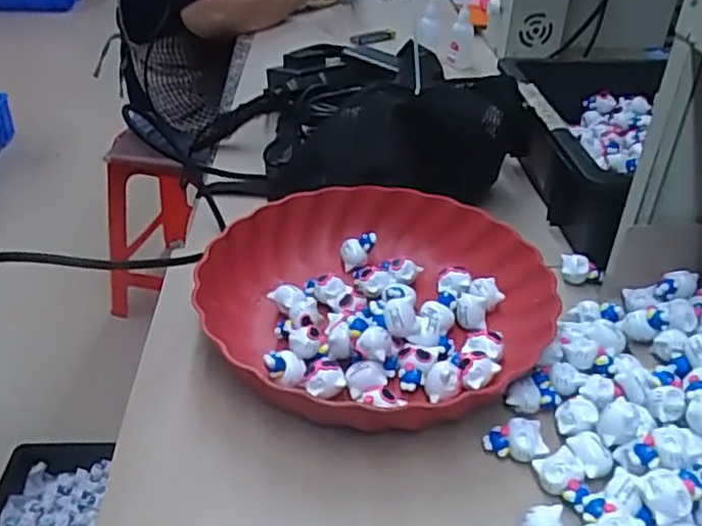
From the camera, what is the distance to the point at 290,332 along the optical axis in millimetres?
465

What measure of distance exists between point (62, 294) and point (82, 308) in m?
0.061

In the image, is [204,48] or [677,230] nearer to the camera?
[677,230]

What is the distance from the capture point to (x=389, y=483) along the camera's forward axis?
1.262 ft

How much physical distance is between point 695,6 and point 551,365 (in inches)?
9.43

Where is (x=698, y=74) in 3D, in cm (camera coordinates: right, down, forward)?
(21.3, -11.6, 40.7)

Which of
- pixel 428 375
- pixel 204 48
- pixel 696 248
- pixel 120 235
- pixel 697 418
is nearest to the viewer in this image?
pixel 697 418

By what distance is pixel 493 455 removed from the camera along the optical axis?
0.402 m

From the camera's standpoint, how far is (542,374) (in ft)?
1.458

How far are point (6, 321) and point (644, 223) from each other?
168.8 centimetres

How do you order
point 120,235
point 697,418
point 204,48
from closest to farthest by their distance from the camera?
point 697,418 < point 204,48 < point 120,235

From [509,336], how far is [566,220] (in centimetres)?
18.3

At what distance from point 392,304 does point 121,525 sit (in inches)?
8.35

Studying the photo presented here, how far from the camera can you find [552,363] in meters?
0.447

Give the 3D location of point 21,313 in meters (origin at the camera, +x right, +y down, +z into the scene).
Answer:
(-0.850, 0.129, 1.748)

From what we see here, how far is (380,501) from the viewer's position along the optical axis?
0.376m

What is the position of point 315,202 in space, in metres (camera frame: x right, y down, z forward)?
(-0.030, -0.051, 0.564)

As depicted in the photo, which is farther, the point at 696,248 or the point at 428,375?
the point at 696,248

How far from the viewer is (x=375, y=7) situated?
1538 millimetres

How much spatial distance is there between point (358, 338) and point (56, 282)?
1.527 meters

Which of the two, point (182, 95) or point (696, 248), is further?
point (182, 95)

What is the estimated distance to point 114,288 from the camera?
1723 mm

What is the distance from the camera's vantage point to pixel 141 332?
1.740m
